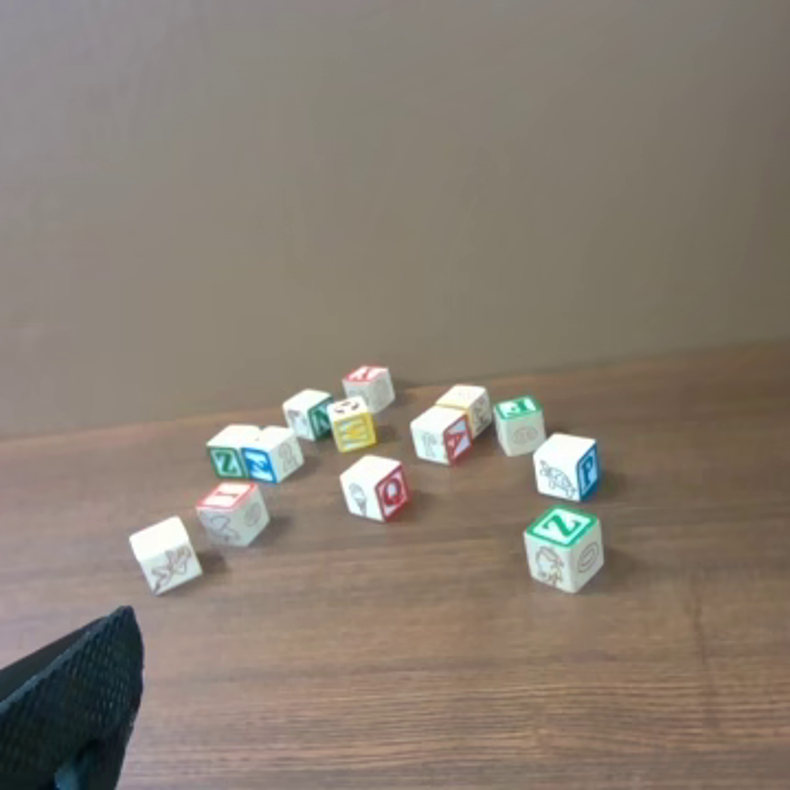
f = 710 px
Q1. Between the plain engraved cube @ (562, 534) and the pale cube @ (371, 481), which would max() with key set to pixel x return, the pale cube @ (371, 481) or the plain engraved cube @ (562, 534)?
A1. the plain engraved cube

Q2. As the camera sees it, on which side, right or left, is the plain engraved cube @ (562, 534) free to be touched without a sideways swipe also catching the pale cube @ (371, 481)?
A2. right

